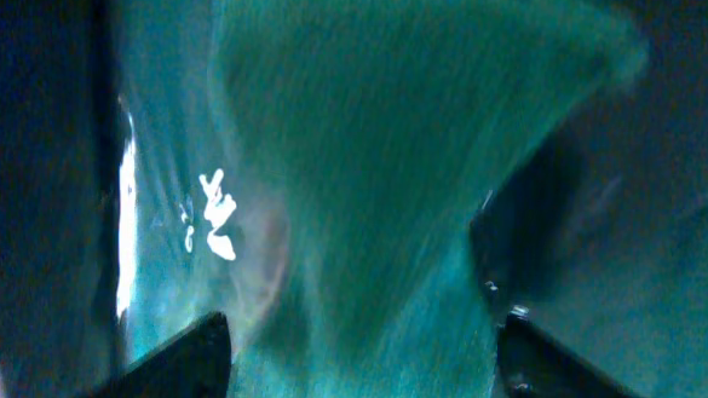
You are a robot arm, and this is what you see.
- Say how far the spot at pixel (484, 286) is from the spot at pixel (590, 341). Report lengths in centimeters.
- around 3.3 cm
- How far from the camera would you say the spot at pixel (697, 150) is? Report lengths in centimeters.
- around 7.7 cm
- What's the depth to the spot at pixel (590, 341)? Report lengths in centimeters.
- around 9.9 cm
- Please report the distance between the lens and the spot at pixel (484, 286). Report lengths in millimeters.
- around 95 mm
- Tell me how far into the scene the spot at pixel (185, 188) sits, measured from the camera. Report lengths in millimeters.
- around 104 mm
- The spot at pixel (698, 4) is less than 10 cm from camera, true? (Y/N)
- Y
